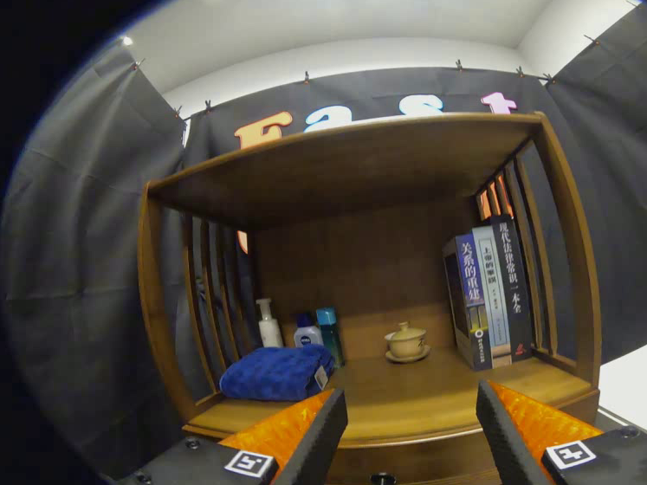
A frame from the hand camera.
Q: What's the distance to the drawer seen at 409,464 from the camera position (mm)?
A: 215 millimetres.
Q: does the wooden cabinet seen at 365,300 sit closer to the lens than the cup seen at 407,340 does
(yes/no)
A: No.
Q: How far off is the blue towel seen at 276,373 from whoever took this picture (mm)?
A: 418 millimetres.
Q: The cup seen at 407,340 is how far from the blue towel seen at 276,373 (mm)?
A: 260 millimetres.
